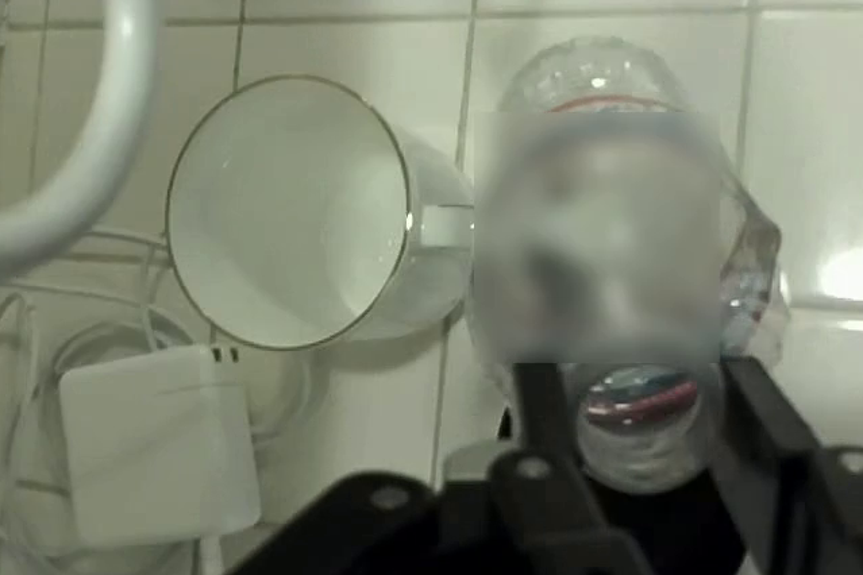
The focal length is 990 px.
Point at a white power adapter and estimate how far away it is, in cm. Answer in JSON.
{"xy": [155, 409], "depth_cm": 39.7}
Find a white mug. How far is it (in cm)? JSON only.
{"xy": [318, 207], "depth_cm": 38.4}
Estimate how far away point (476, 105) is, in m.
0.401
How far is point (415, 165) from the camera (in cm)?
32.2
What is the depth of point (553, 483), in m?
0.123
